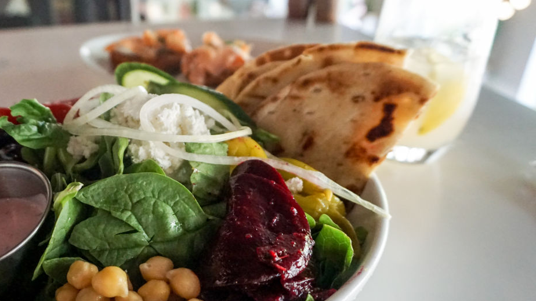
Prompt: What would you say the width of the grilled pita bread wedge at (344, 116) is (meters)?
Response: approx. 0.083 meters

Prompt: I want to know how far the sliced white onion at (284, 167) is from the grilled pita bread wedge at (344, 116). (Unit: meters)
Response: approx. 0.044 meters

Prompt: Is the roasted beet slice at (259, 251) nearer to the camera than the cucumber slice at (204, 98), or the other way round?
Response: the roasted beet slice

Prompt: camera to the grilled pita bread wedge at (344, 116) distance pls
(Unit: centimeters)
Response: approx. 27.2 centimeters

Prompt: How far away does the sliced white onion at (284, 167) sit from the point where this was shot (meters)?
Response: approx. 0.253 meters

